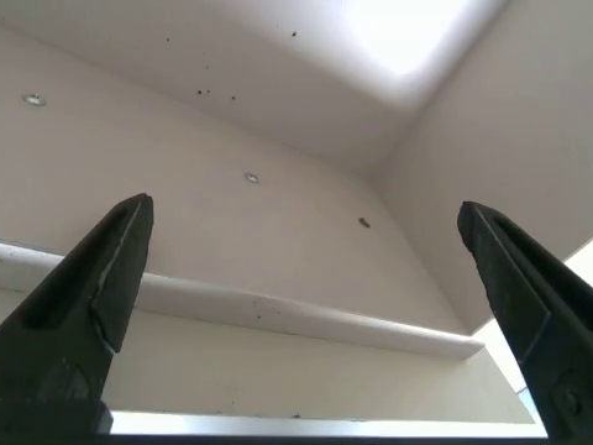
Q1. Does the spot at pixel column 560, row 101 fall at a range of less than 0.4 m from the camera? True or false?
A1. true

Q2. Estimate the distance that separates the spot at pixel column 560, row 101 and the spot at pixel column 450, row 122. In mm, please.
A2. 57 mm

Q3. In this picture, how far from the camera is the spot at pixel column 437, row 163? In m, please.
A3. 0.237 m

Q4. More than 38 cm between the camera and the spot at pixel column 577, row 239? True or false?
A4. false

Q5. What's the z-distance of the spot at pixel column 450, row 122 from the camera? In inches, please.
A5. 9.4 in

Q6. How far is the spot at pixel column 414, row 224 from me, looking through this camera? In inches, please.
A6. 9.3 in

